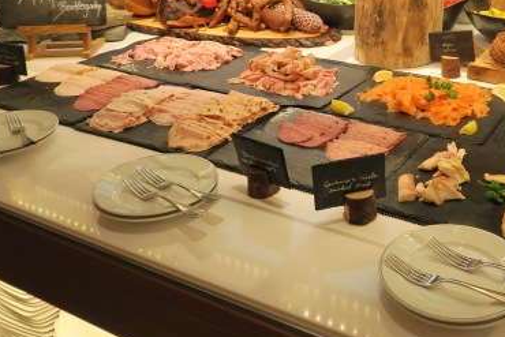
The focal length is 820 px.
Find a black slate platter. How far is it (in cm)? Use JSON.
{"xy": [235, 70], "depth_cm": 175.5}
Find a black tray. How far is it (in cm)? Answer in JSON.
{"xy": [493, 212], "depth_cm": 117.9}
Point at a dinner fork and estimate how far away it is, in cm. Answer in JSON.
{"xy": [486, 264], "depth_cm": 100.4}
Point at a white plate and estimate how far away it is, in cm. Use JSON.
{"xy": [452, 294], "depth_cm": 97.7}
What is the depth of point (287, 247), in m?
1.11
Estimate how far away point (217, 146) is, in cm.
137.3
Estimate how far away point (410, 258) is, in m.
1.04
